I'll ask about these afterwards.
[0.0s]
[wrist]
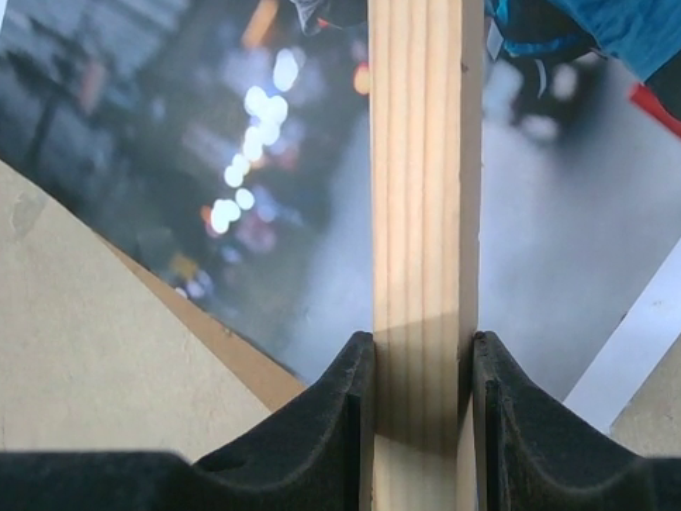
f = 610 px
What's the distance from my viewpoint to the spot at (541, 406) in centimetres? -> 9.3
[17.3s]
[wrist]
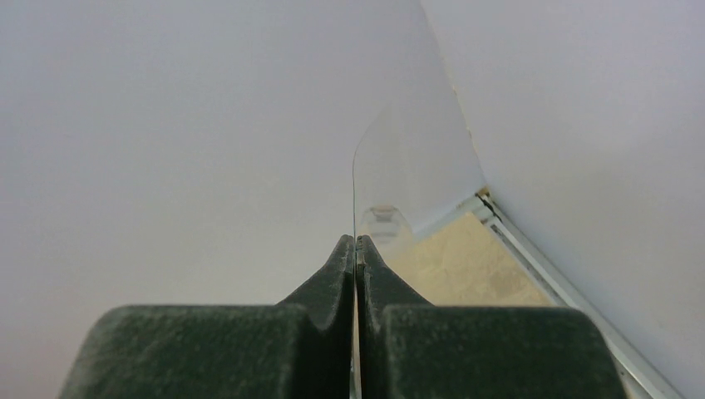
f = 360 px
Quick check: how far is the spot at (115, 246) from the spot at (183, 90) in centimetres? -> 25.8
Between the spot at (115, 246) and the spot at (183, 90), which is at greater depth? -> spot at (115, 246)
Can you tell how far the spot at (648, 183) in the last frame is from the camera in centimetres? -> 23.6
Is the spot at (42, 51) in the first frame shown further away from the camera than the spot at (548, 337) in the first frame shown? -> Yes.
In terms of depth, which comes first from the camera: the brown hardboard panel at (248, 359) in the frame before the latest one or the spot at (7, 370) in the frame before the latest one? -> brown hardboard panel at (248, 359) in the frame before the latest one
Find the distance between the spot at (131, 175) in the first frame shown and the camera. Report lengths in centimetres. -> 25.7
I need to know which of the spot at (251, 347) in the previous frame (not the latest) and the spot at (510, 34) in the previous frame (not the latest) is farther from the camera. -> spot at (251, 347) in the previous frame (not the latest)
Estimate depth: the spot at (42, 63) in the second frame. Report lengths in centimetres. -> 37.8
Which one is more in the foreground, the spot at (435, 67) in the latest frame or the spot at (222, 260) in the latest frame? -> spot at (435, 67) in the latest frame
